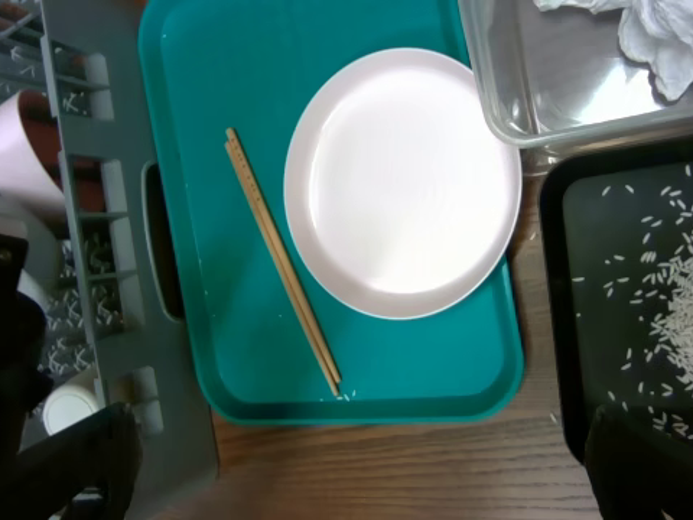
range the white cup at (68, 408) to the point at (293, 283): 8.5 inches
range the point at (689, 240) to the plate at (400, 182): 7.3 inches
range the point at (472, 247) to the point at (469, 111): 3.6 inches
range the point at (201, 152) to the point at (576, 322): 13.8 inches
far object the point at (201, 152) vs the plate at (400, 182): the point at (201, 152)
the white cup at (68, 408) depth value: 15.7 inches
